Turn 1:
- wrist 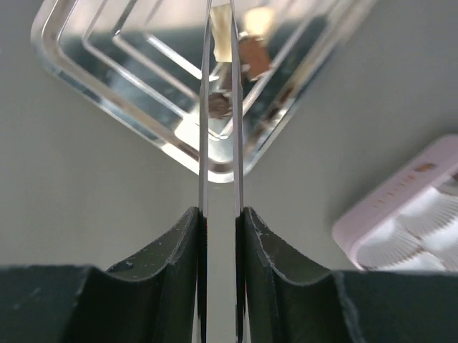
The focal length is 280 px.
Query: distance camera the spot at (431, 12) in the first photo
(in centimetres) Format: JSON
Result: {"estimate_cm": 28.0}
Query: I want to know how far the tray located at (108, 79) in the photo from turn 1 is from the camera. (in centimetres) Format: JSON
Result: {"estimate_cm": 29.1}
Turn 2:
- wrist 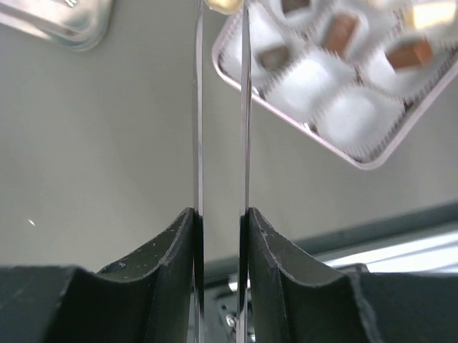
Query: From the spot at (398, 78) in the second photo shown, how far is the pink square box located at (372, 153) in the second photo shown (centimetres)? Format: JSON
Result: {"estimate_cm": 7.8}
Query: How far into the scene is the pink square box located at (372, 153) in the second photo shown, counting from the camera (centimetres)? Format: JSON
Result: {"estimate_cm": 26.9}
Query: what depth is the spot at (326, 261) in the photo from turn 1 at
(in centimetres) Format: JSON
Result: {"estimate_cm": 34.3}
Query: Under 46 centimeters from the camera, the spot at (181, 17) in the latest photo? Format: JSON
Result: {"estimate": true}
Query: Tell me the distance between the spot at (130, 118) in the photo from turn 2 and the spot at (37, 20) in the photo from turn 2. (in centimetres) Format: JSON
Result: {"estimate_cm": 13.8}
